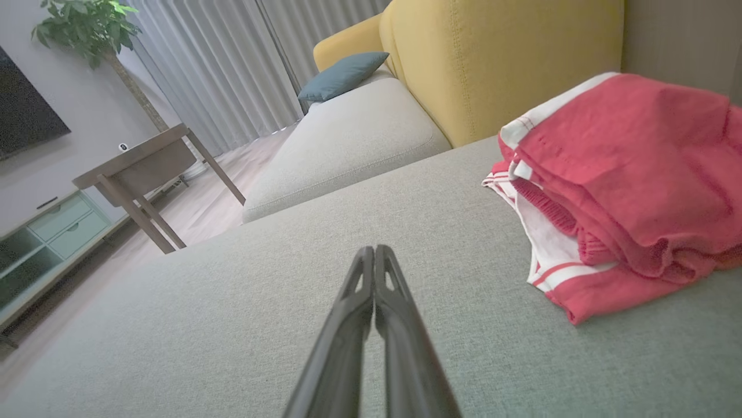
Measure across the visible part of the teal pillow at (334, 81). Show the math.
Real size: about 52.4 cm
Opposite edges: (306, 100), (381, 51)
Apparent size = sqrt((381 - 306)^2 + (100 - 51)^2) = 90 px
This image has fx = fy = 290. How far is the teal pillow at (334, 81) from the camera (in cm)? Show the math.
Distance = focal length * real size / apparent size = 290 * 52.4 / 90 = 168.8 cm
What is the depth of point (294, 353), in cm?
24.0
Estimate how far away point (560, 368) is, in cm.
16.7
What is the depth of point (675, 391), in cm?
14.0
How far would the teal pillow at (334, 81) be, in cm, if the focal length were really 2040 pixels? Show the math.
Distance = focal length * real size / apparent size = 2040 * 52.4 / 90 = 1187.7 cm
